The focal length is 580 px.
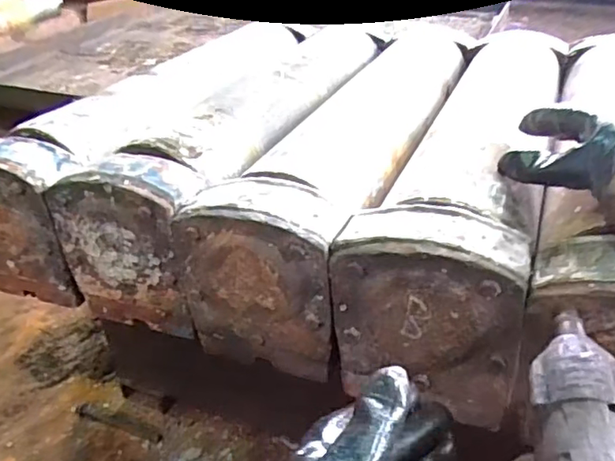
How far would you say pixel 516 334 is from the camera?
18.13 inches

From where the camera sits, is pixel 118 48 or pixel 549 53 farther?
pixel 118 48

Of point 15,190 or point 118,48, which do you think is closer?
point 15,190

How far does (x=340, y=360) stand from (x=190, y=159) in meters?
0.261

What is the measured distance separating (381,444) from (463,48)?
849 mm

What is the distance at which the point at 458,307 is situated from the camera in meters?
0.464

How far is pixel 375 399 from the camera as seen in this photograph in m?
0.348

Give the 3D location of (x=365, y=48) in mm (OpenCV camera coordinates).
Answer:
(102, -323, 1034)

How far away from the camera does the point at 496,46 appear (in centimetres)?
99.7

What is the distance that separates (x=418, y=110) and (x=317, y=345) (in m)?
0.404

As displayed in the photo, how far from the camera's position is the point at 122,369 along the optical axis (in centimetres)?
107.5

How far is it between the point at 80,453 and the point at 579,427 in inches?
36.44

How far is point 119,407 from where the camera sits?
1083 mm

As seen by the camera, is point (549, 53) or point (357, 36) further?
point (357, 36)

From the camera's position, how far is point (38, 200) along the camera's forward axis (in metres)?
0.619

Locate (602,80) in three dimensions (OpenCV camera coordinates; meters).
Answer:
(0.436, -0.221, 0.861)

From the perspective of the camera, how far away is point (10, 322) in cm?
130.8

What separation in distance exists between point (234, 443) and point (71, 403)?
1.079 feet

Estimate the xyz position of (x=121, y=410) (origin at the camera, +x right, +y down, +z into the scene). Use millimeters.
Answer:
(-344, 332, 1077)

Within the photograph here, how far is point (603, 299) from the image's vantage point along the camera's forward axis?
0.416 meters

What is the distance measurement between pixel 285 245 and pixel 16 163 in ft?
1.072

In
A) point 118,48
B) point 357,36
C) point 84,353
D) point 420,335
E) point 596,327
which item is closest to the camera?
point 596,327

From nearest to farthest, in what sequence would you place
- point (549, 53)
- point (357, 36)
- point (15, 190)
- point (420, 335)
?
point (420, 335) → point (15, 190) → point (549, 53) → point (357, 36)
